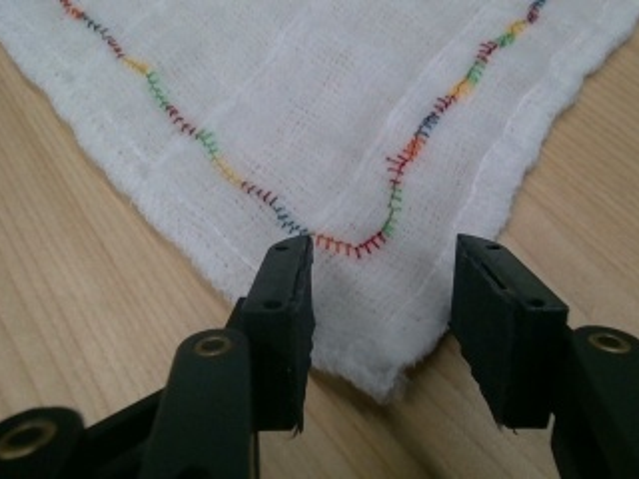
Q1. Camera distance of pixel [240, 278]? (in cm) Round it. Digits only.
A1. 11

Q2. What distance is there between pixel [364, 386] and pixel [432, 258]? (in cm) Round it. Digits only.
A2. 3

Q3. Quick sanity check: pixel [384, 254] more than 20 cm out from the camera? Reply YES or NO.
A3. NO

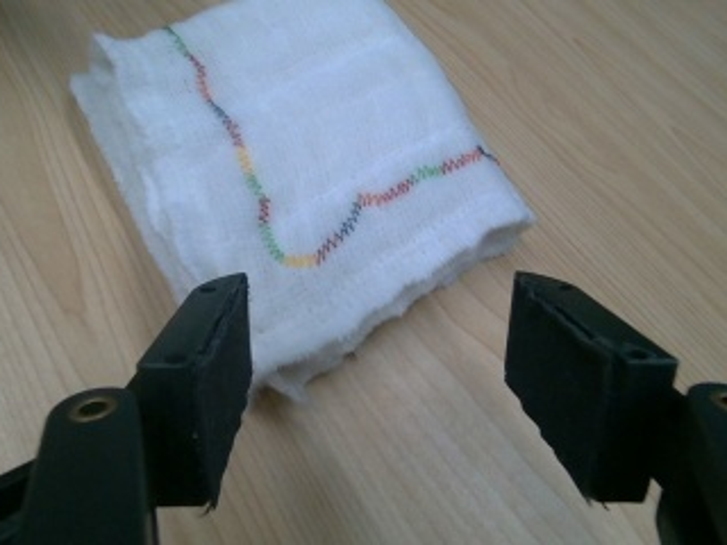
Q4. Camera distance of pixel [357, 344]? (in cm) Round it. Digits only.
A4. 15

Q5. What distance is there between pixel [173, 284] and pixel [357, 344]? (in cm) Round it. Digits only.
A5. 6

Q6. Quick sanity check: pixel [698, 296] more than 10 cm out from the camera? Reply YES or NO.
A6. YES

